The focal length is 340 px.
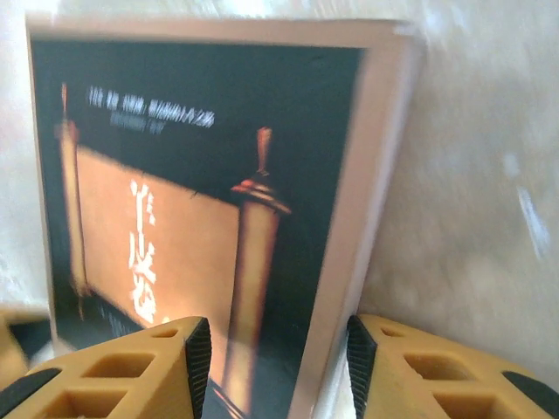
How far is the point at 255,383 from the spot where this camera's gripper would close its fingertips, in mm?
18

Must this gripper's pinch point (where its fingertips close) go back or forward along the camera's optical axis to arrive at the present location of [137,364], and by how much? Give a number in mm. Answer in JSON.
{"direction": "back", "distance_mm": 22}

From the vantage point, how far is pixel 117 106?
107 millimetres

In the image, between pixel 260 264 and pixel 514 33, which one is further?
pixel 260 264

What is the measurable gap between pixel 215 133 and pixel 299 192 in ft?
0.09

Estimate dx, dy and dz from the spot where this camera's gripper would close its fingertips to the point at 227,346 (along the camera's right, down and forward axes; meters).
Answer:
(-0.015, 0.007, 0.007)

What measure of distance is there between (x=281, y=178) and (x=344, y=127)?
19 millimetres

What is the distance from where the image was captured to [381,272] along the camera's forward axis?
8.6 centimetres

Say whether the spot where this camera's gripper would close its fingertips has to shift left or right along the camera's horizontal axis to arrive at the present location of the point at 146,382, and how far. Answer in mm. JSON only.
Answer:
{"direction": "left", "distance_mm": 24}

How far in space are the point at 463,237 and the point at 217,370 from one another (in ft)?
0.26

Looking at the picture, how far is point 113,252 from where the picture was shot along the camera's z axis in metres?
0.12

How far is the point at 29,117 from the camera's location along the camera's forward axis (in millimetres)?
179

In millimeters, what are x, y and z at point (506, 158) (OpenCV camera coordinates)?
(44, -10, 66)

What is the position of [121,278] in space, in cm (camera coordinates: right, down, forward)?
(-5.7, 2.6, 12.6)

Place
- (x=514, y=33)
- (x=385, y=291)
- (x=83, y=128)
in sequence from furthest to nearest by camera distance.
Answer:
(x=83, y=128) → (x=385, y=291) → (x=514, y=33)

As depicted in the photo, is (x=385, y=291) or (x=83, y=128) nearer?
(x=385, y=291)

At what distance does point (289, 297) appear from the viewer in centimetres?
8.5

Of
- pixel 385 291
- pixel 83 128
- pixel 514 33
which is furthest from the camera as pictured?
pixel 83 128

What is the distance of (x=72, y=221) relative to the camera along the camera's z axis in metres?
0.14

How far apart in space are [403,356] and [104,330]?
4.91 inches

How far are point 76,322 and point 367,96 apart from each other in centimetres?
16.2

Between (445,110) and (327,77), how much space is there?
0.03 metres

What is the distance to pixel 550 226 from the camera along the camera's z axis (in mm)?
64

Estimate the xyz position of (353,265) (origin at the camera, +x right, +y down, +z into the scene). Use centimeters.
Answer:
(1.7, 1.3, 7.6)

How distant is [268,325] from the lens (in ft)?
0.30

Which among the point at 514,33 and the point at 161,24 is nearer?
the point at 514,33

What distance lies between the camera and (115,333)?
137 millimetres
